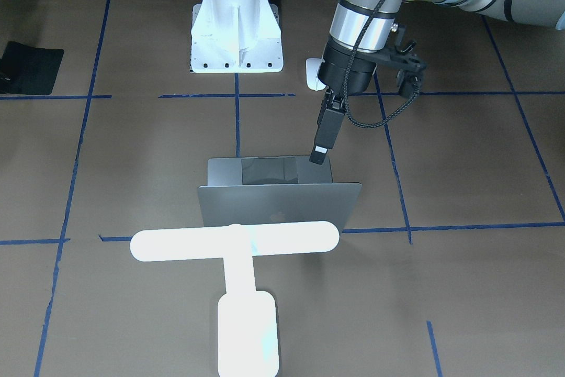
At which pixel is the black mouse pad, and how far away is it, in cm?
(23, 69), 99.7 cm
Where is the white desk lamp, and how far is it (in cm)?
(247, 342), 42.4 cm
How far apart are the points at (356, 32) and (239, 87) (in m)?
0.601
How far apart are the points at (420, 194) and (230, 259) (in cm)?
62.1
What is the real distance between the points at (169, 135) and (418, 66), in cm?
64.1
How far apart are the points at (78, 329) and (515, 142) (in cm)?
115.7
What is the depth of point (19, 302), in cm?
75.6
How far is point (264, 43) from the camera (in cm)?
106.1
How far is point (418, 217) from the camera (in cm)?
87.7
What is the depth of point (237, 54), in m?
1.005
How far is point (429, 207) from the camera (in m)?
0.885
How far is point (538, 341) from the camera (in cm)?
77.0
